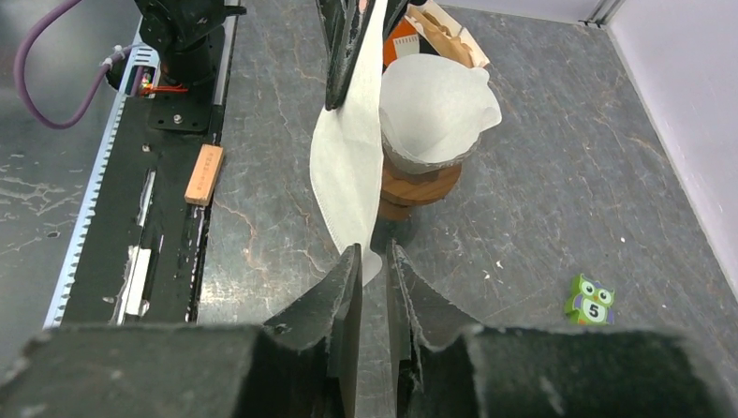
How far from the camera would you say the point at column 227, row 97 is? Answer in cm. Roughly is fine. 55 cm
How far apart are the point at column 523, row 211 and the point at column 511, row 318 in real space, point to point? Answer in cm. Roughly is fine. 15 cm
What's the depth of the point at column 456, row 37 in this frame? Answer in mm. 498 mm
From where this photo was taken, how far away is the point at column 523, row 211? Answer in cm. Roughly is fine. 55 cm
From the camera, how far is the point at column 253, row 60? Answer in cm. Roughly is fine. 59 cm
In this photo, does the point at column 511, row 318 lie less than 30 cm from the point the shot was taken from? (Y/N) N
